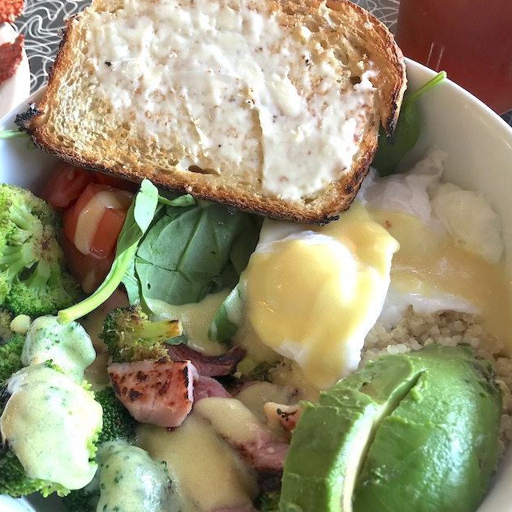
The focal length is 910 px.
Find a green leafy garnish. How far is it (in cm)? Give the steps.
Location: (126, 246)
Endpoints: (65, 323), (160, 195)
Size in the image = √((160 - 65)² + (323 - 195)²) = 159 px
True size ≈ 5.4 cm
Distance from the camera = focal length · true size / size in the image = 910 · 5.4 / 159 = 30.9 cm
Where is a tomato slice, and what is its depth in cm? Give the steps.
Location: (94, 232)
Endpoints: (82, 288), (106, 186)
Size in the image = √((106 - 82)² + (288 - 186)²) = 105 px
True size ≈ 3.8 cm
Distance from the camera = focal length · true size / size in the image = 910 · 3.8 / 105 = 32.9 cm
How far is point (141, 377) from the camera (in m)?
0.294
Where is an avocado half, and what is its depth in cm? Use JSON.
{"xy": [392, 457], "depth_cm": 24.5}
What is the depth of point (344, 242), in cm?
31.0
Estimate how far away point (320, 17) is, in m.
0.325
